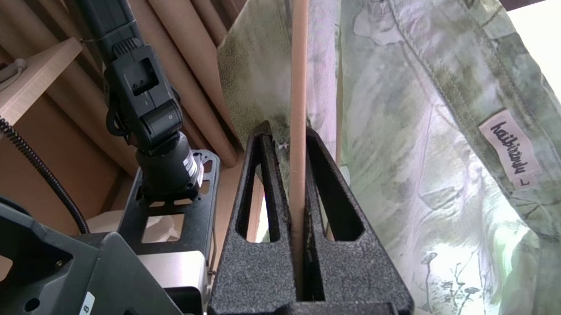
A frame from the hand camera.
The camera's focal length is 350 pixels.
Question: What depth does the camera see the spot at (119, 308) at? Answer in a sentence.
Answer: In this image, the depth of the spot at (119, 308) is roughly 24.8 cm.

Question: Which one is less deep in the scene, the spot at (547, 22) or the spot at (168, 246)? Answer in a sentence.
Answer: Of the two, the spot at (547, 22) and the spot at (168, 246), the one nearest the camera is the spot at (168, 246).

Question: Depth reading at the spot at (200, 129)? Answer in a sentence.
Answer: Relative to the camera, the spot at (200, 129) sits at a depth of 148.3 cm.

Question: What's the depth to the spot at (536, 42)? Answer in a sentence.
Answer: The depth of the spot at (536, 42) is 56.2 cm.

